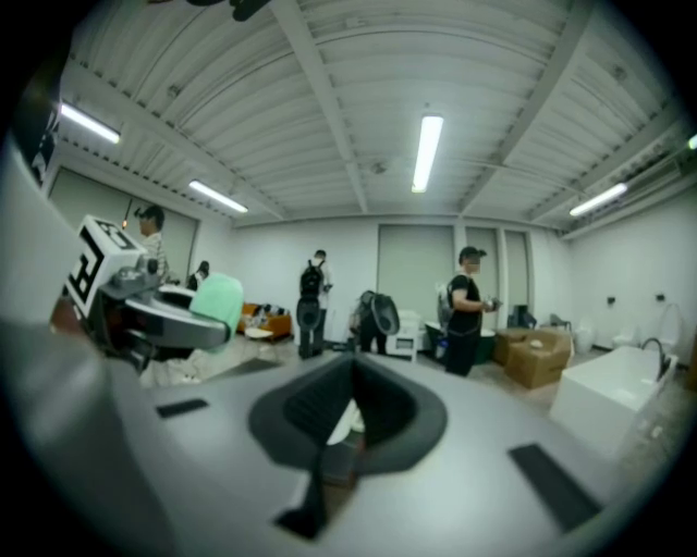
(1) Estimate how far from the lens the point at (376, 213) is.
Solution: about 3.17 m
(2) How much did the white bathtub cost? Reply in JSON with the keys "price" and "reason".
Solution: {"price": null, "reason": "The photo can't show what the bathtub cost."}
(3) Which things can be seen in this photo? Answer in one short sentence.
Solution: There are several people, a bathtub, a cardboard box, an orange sofa, ceiling lights, a black-and-white marker cube and a pale green gripper finger.
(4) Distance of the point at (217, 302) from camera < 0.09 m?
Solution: no
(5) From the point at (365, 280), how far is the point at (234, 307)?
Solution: about 3.19 m
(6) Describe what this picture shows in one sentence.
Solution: A fisheye view from a gripper shows several people standing in a large white room with bathroom fixtures, a cardboard box and long ceiling lights.
